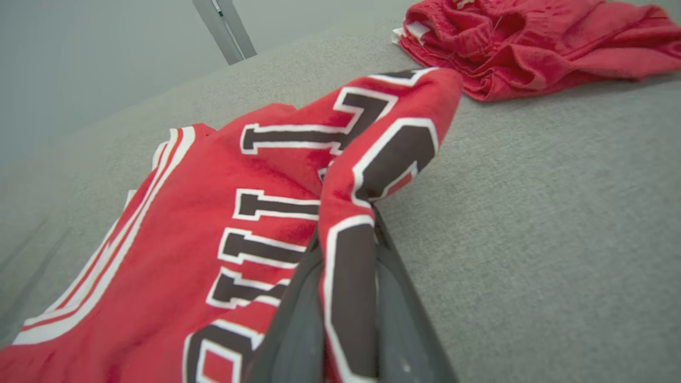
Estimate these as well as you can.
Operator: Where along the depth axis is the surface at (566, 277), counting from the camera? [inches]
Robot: approx. 4.1 in
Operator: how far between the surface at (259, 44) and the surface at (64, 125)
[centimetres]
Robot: approx. 55.7 cm
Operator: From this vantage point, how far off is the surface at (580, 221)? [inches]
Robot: approx. 4.4 in
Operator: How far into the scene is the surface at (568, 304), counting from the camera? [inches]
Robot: approx. 3.9 in
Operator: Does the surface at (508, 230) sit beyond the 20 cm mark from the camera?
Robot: no
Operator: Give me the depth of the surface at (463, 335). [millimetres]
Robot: approx. 104 mm
